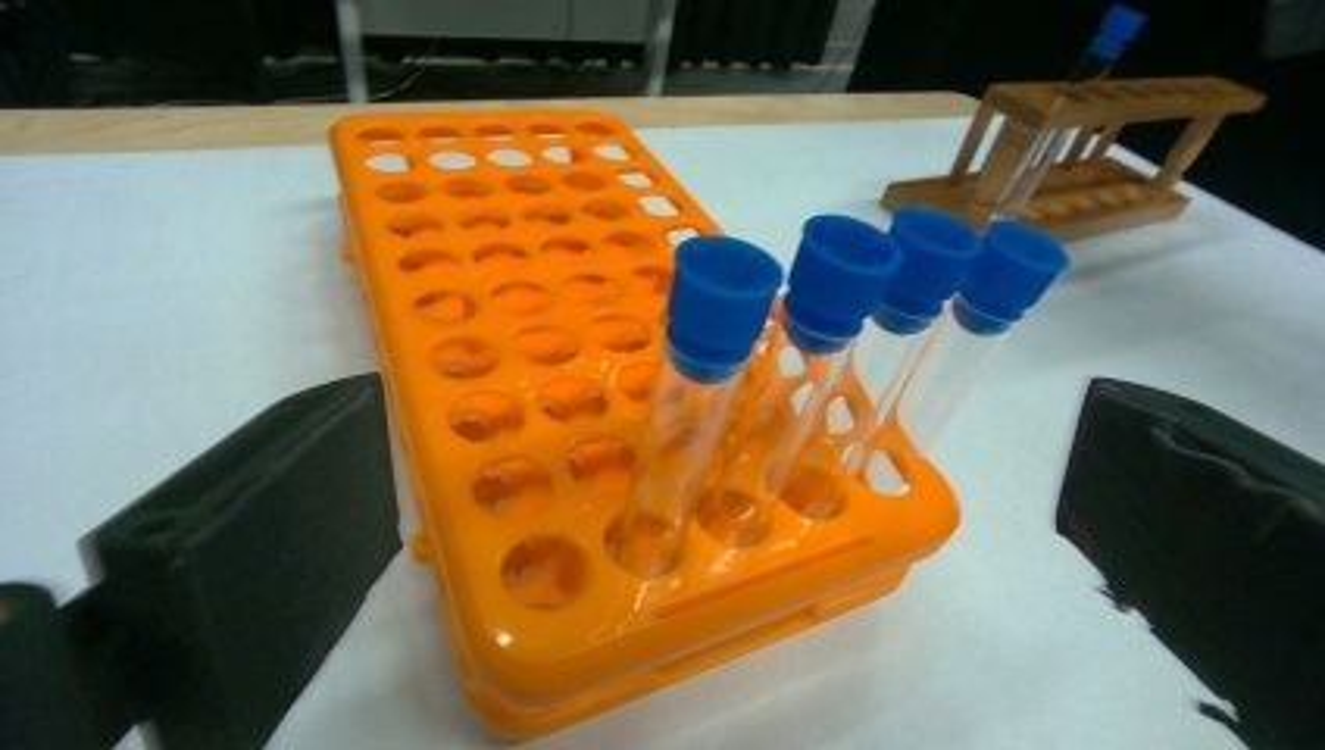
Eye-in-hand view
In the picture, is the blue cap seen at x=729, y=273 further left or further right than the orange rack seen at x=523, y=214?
Right
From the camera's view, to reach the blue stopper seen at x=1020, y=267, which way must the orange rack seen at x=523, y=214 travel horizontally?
Right
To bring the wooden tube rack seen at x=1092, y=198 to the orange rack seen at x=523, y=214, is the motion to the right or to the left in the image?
Left
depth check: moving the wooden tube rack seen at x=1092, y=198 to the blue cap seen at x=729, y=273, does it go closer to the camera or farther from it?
Closer
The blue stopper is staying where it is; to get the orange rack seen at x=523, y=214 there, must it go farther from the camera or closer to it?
Closer
